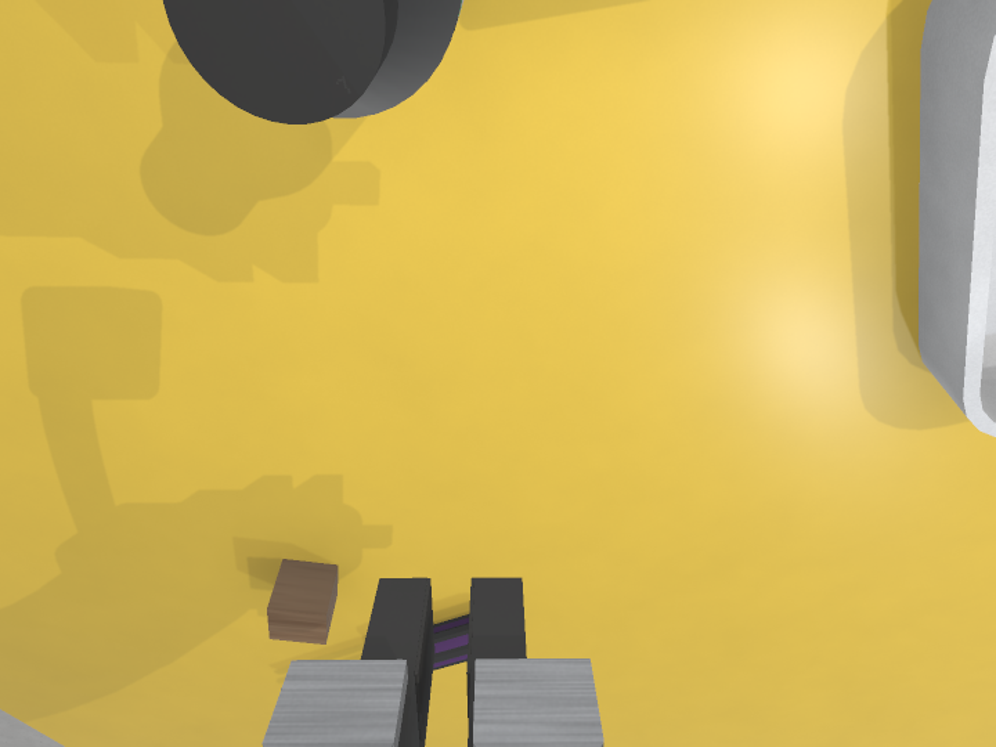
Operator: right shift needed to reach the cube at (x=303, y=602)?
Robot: No
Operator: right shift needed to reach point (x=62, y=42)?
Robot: No
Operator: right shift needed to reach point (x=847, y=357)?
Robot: Yes
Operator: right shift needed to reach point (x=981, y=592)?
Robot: Yes
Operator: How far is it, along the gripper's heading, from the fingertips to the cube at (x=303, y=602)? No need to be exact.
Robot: 13 centimetres
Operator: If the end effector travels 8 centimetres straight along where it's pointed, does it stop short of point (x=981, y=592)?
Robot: Yes
